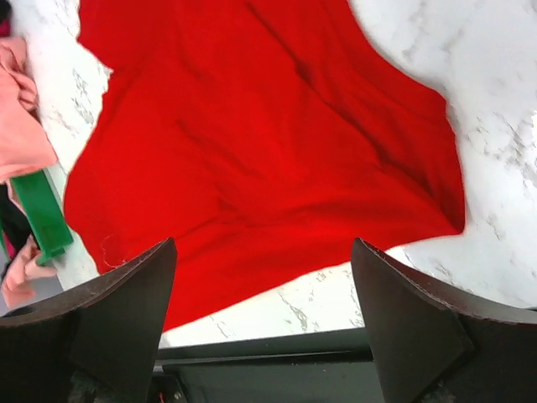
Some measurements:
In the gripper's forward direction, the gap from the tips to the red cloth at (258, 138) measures 7.4 inches.
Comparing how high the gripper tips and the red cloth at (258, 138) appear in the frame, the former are lower.
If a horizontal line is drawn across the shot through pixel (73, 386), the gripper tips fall above it.
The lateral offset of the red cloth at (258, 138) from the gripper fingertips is 0.2 inches to the left.
